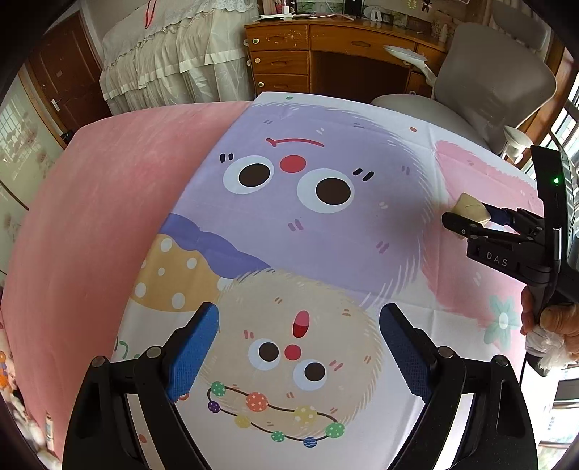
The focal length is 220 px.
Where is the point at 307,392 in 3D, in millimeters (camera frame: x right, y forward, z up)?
(8, 170, -130)

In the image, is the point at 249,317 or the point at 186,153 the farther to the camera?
the point at 186,153

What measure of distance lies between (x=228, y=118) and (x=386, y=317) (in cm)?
66.3

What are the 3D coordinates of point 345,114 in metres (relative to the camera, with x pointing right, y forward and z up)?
(0.081, 0.326, 0.227)

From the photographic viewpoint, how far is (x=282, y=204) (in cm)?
25.2

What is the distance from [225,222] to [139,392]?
8.49 inches

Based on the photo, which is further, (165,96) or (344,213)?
(165,96)

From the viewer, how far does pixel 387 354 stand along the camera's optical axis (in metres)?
0.179

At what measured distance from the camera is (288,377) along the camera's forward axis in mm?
176

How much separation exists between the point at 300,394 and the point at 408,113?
2.821 feet

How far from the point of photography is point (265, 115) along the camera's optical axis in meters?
0.335

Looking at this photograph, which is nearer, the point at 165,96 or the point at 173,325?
the point at 173,325

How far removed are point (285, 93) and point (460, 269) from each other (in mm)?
424

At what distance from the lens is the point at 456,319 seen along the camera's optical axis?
18.5 centimetres

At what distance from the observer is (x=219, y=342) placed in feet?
0.629

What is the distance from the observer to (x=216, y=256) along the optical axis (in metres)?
0.229

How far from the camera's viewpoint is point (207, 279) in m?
0.219

